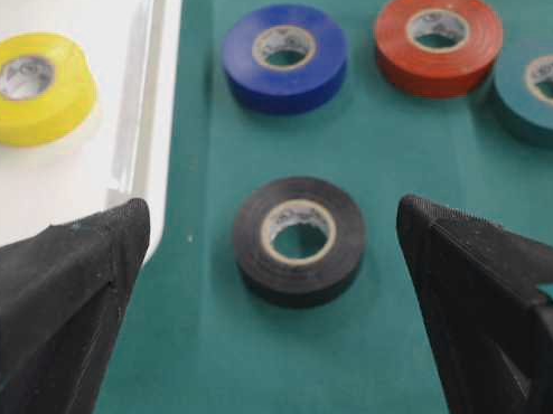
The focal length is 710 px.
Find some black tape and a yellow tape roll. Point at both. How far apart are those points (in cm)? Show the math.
Black tape: at (288, 282), depth ≈ 33.9 cm
Yellow tape roll: at (29, 88), depth ≈ 42.4 cm
Offset in the image plane ≈ 18.3 cm
Depth offset = 42.4 - 33.9 = 8.5 cm
Straight-line distance = sqrt(offset in the image plane^2 + depth offset^2) = sqrt(18.3^2 + 8.5^2) = 20.2 cm
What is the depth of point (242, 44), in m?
0.428
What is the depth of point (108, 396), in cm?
33.2
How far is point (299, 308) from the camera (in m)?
0.349
